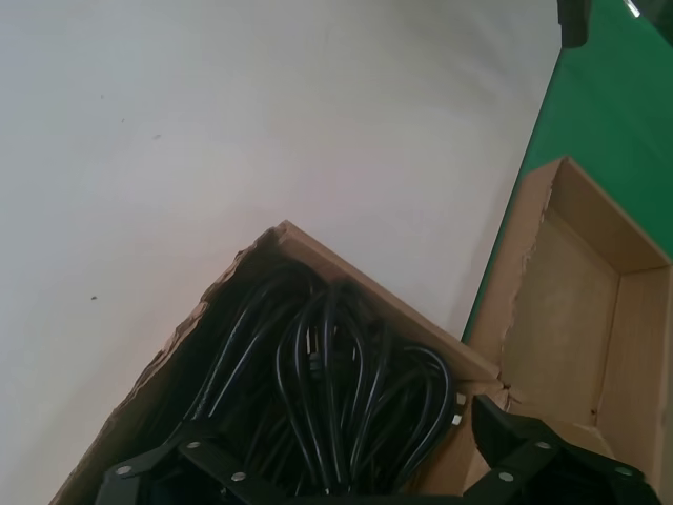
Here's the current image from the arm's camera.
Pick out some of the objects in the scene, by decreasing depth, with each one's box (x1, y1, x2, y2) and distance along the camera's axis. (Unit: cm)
brown cardboard box: [469, 158, 673, 496], 41.1 cm
brown cardboard box: [52, 222, 507, 505], 19.9 cm

